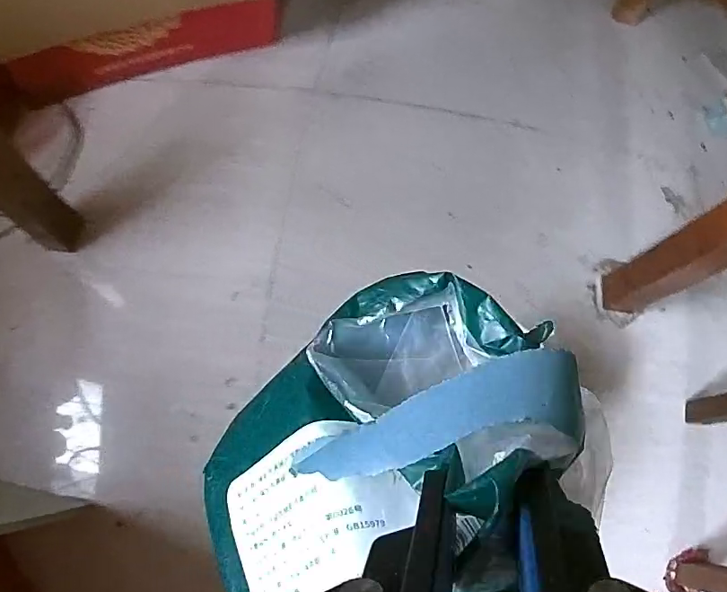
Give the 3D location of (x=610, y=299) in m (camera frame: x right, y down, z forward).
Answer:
(0.289, 0.001, 0.606)

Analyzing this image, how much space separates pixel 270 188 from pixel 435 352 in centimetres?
52.5

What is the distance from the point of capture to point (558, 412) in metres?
0.107

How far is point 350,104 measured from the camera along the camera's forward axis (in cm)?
67.3

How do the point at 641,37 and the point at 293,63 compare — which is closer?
the point at 293,63

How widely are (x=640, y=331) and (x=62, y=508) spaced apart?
0.693 m

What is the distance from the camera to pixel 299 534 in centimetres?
12.1

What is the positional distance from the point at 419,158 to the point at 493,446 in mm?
586

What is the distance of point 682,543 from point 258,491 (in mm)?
632

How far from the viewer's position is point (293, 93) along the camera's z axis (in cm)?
67.2

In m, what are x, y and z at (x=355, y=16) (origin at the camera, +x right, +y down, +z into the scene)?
(-0.029, -0.395, 0.716)

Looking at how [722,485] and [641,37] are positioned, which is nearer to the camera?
[722,485]

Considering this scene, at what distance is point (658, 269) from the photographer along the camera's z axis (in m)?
0.506

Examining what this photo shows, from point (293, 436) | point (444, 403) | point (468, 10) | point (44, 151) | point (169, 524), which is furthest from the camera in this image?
point (468, 10)

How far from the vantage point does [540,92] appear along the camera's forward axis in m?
0.701

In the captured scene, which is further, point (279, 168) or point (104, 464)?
point (279, 168)

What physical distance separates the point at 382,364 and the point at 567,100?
68.4cm

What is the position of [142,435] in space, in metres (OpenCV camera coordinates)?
(-0.245, 0.141, 0.551)

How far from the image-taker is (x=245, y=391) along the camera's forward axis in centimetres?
57.0

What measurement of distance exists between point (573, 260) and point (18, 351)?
26.82 inches

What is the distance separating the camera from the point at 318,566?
114mm

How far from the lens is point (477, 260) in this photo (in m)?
0.625

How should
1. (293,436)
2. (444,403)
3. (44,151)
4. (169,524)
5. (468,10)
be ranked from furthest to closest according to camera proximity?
(468,10) > (44,151) > (169,524) > (293,436) > (444,403)
